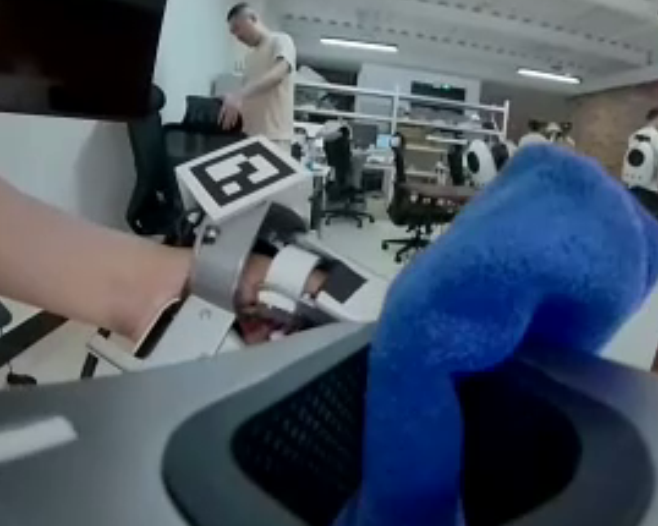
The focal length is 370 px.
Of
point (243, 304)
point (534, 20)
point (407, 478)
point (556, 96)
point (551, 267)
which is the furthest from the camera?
point (556, 96)

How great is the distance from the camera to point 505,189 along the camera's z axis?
0.267 feet

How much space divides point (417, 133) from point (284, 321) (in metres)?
4.410

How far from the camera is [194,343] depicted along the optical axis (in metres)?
0.188

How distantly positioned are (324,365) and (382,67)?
4.735 metres

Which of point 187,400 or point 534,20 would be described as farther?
point 534,20

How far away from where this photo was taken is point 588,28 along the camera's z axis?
309.2cm

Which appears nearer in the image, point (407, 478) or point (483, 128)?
point (407, 478)

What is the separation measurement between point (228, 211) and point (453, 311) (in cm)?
15.0

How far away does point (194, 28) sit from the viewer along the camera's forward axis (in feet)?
8.157

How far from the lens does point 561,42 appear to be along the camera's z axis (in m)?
3.309

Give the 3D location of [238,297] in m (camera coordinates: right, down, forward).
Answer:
(-0.045, 0.018, 0.194)

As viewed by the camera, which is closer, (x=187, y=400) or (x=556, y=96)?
(x=187, y=400)

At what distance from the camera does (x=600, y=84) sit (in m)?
3.947

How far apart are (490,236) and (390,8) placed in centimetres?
448.7

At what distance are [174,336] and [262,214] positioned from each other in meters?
0.076

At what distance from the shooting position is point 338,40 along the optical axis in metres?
4.014

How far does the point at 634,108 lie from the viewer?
375.8cm

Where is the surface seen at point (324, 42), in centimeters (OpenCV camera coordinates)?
(-16.5, -269.5, 408.4)

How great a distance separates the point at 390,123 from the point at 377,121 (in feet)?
0.541

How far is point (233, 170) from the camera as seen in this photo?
226mm

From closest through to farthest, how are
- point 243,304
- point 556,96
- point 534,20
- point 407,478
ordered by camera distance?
point 407,478 < point 243,304 < point 534,20 < point 556,96

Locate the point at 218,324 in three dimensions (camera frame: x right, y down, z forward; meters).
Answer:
(-0.054, 0.031, 0.191)
